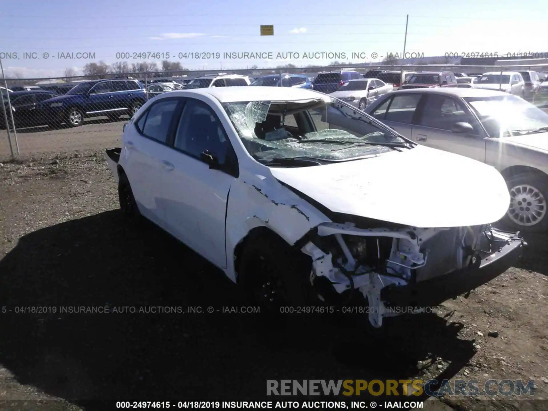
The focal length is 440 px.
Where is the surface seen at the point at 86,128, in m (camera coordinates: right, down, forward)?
(-6.79, -2.81, 16.11)

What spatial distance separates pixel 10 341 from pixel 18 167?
7267 millimetres

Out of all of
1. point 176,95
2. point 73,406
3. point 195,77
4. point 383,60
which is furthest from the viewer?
point 383,60

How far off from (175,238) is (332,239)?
2.04 m

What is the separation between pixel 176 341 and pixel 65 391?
817mm

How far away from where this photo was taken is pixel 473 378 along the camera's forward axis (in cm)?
299

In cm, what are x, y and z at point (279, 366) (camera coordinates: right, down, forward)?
(4, 113, 311)

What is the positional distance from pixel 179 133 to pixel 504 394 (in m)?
3.38

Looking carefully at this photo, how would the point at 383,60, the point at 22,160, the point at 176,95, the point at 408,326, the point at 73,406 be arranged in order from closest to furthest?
the point at 73,406, the point at 408,326, the point at 176,95, the point at 22,160, the point at 383,60

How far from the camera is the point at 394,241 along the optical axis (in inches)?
113

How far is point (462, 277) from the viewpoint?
9.62ft

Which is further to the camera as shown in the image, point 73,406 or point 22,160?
point 22,160

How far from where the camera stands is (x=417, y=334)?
346 cm

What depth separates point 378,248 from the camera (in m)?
2.87

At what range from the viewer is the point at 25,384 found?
9.70 feet

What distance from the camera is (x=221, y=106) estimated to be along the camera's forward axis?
153 inches

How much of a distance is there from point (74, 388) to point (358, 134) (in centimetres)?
322

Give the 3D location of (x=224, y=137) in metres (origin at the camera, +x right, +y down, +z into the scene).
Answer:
(-0.42, -0.57, 3.72)

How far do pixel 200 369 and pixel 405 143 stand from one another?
2.75 meters

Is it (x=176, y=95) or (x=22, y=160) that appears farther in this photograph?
(x=22, y=160)

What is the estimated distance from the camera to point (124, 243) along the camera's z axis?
207 inches

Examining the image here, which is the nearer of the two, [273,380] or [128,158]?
[273,380]

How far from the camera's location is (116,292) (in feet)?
13.6
